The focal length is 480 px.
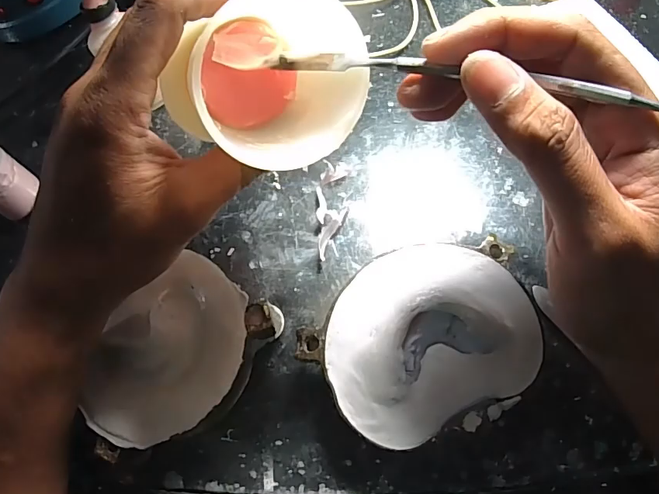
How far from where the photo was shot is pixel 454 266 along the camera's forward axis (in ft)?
0.742

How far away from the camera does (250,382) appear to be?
0.243m

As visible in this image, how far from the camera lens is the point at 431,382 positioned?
0.209 meters

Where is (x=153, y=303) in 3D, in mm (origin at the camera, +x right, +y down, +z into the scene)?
(-88, 27, 227)

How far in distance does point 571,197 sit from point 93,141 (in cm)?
14.9

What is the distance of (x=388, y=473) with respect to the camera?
0.721 ft

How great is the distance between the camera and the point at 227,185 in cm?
18.0

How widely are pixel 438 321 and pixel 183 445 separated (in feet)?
0.492

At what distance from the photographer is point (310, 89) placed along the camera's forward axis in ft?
0.593

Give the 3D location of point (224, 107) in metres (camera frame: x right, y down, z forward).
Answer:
(-0.038, -0.052, 0.167)

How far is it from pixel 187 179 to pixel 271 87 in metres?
0.047

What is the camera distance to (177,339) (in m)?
0.226

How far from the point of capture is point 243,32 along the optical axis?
159 millimetres

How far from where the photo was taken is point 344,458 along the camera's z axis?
0.225m

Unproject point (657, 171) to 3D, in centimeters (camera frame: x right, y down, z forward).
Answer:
(10.1, -2.7, 12.1)

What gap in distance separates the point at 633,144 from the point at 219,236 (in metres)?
0.221
